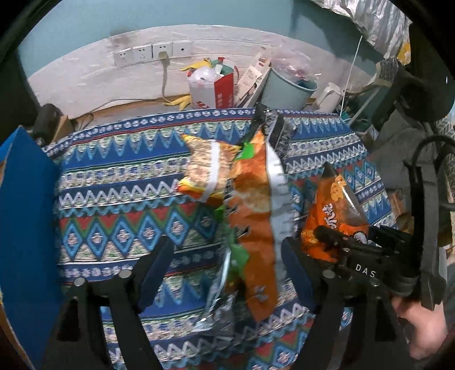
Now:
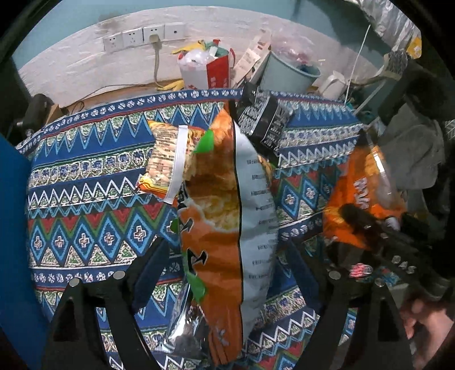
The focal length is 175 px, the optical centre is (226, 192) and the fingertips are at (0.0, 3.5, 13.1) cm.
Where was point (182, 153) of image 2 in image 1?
[216, 161]
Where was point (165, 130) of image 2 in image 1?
[200, 142]
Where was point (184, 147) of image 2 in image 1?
[217, 156]
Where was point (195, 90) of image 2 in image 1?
[214, 109]
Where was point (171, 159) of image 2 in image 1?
[208, 166]
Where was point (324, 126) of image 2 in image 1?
[322, 138]
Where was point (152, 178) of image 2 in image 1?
[192, 180]
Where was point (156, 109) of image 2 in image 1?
[185, 125]
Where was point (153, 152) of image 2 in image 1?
[192, 160]
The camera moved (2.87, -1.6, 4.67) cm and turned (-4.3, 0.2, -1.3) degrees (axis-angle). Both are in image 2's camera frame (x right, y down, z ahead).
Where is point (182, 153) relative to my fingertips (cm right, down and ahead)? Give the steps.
In image 1: (216, 161)
Lens distortion: small
Without the rotation = (216, 161) rotated by (4.3, -0.2, 1.3) degrees = (216, 147)
Parallax in x = 216 - 182 = 34 px
Pixels from centre = 216 - 226 = -10 px
Depth = (focal length × move right - pixels from centre × move ahead) / parallax = (175 × 2.87 - (-10) × 4.67) / 34 = (502.25 - (-46.7)) / 34 = 548.95 / 34 = 16.1 cm
Right of the camera ≈ -4.2 cm
Down from the camera ≈ -3.7 cm
Offset = (right, down, depth) - fingertips = (-4.2, -3.7, 16.1) - (0.0, 3.5, 13.1) = (-4.2, -7.2, 3.0) cm
Would closing now pinch that exact spot? no
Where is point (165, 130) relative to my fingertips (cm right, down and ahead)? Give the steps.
In image 1: (200, 142)
Lens distortion: too large to triangulate
Estimated depth ≈ 15.5 cm
Right of the camera ≈ -5.9 cm
Down from the camera ≈ -6.0 cm
Offset = (right, down, depth) - fingertips = (-5.9, -6.0, 15.5) - (0.0, 3.5, 13.1) = (-5.9, -9.5, 2.4) cm
Would closing now pinch that exact spot? no
